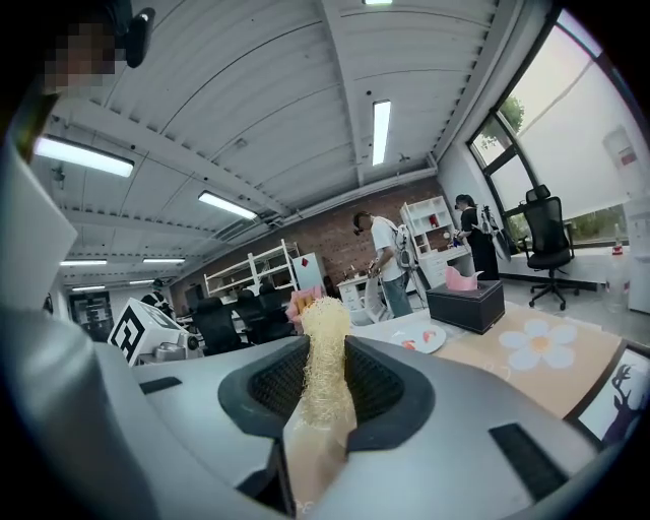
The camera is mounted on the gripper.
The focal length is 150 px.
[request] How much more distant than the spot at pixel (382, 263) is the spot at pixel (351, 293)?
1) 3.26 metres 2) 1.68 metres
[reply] 2) 1.68 metres
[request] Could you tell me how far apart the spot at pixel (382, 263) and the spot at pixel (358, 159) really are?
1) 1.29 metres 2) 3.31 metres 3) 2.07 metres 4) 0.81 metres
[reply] 3) 2.07 metres
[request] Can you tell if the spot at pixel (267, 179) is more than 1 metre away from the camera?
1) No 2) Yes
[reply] 2) Yes
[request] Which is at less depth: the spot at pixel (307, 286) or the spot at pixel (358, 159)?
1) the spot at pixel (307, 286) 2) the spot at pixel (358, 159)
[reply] 2) the spot at pixel (358, 159)
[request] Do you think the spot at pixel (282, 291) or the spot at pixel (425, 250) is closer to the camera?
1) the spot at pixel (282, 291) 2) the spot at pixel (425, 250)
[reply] 2) the spot at pixel (425, 250)
